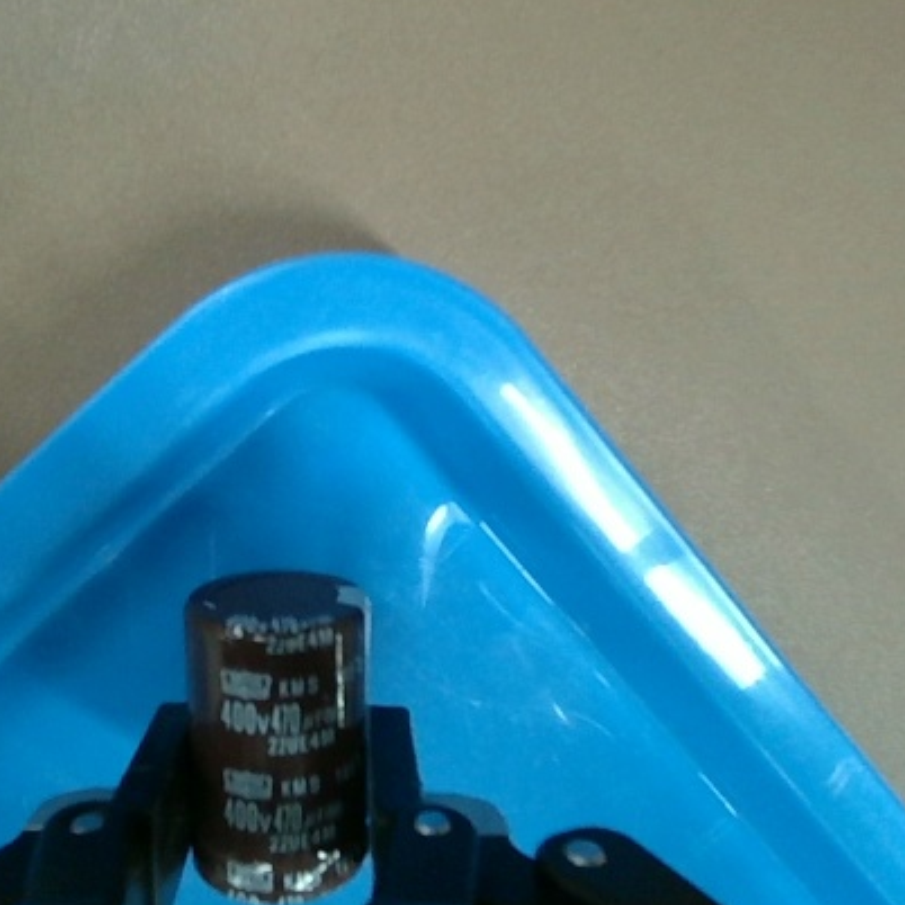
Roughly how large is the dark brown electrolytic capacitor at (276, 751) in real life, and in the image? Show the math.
True size ≈ 5.0 cm
Edges: (276, 572), (276, 903)
Size in pixels = 903 - 572 = 331 px
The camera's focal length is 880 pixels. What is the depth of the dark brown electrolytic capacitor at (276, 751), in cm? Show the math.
Depth = focal length * true size / size in pixels = 880 * 5.0 / 331 = 13.3 cm
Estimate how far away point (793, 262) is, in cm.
16.2
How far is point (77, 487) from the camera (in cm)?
12.6
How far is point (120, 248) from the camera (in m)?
0.151
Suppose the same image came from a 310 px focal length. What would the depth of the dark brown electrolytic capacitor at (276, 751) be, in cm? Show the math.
Depth = focal length * true size / size in pixels = 310 * 5.0 / 331 = 4.7 cm
